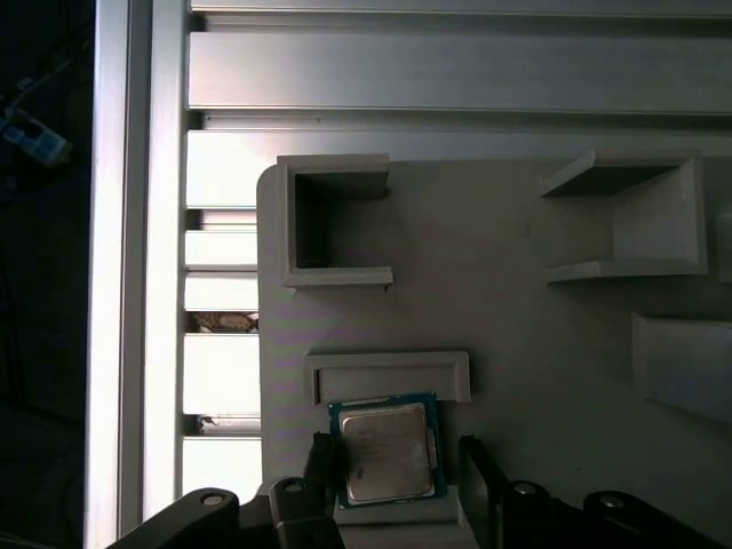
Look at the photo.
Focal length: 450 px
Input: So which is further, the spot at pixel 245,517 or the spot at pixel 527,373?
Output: spot at pixel 527,373
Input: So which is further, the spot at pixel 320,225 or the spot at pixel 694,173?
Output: spot at pixel 320,225
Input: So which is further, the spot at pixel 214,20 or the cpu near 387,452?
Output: spot at pixel 214,20
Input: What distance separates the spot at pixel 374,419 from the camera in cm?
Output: 15.5
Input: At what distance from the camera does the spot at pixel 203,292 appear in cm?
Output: 17.7
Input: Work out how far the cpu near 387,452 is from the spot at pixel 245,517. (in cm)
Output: 6.2
